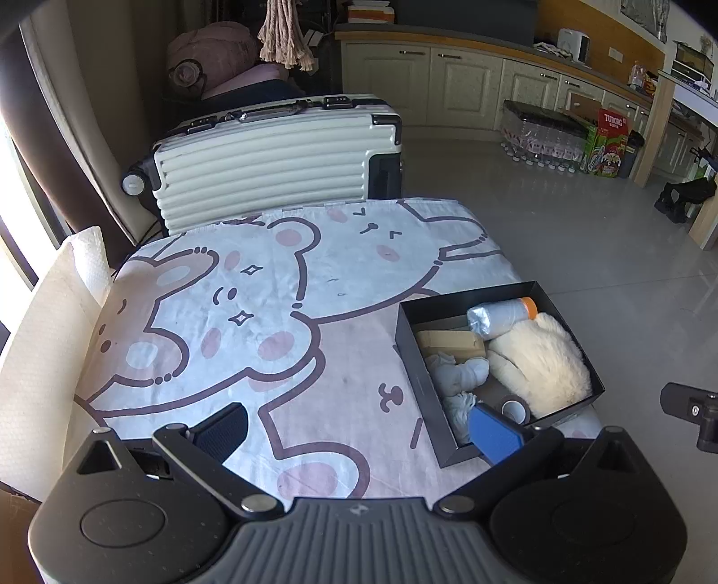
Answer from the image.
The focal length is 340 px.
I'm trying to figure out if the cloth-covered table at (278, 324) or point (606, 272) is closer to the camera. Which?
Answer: The cloth-covered table at (278, 324).
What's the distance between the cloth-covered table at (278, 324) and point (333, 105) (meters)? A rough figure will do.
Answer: 0.44 meters.
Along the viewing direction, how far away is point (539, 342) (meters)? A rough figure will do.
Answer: 0.34 meters.
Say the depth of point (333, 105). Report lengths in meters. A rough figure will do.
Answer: 0.54 meters.
